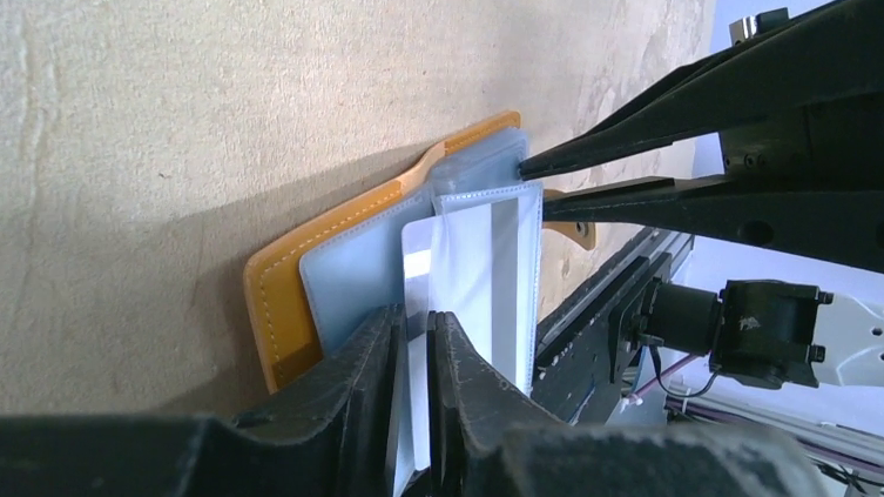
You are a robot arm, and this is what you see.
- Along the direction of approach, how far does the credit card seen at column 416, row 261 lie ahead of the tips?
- 1.3 centimetres
